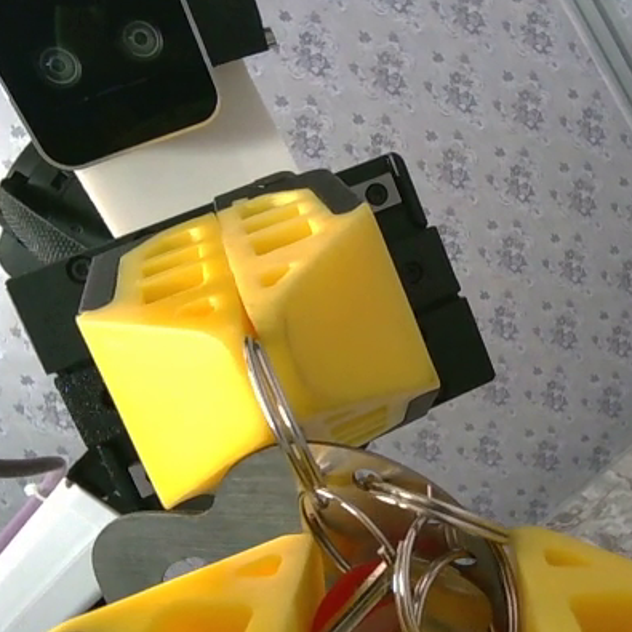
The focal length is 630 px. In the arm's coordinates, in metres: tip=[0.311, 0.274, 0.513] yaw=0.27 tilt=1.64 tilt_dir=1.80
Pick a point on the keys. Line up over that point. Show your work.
Keys: at (354, 597)
Going straight down, the gripper lands at: (410, 562)
Offset right in the image: about -0.003 m
Offset up in the image: about -0.013 m
Image right, in the arm's axes = (cos(yaw), sin(yaw)) = (cos(0.27), sin(0.27)) = (0.964, 0.267)
Image up, in the arm's axes = (-sin(yaw), cos(yaw)) = (-0.267, 0.964)
Move = offset right * image right + offset up * image up = -0.003 * (0.964, 0.267) + (-0.013) * (-0.267, 0.964) = (0.001, -0.013) m
New position = tip + move = (0.311, 0.274) + (0.001, -0.013) = (0.312, 0.261) m
Length of the move = sqrt(0.001^2 + (-0.013)^2) = 0.013 m
Already lined up (within 0.02 m)? 0.013 < 0.02, so yes
